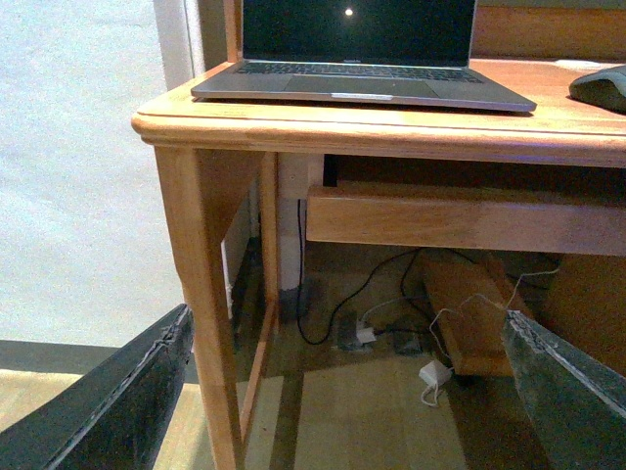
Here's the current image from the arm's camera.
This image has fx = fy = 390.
Describe the move, relative to the hand, that would put the fingertips at the mouse. In cm, please.

27.1 cm right, 0.9 cm up and 31.9 cm forward in the gripper frame.

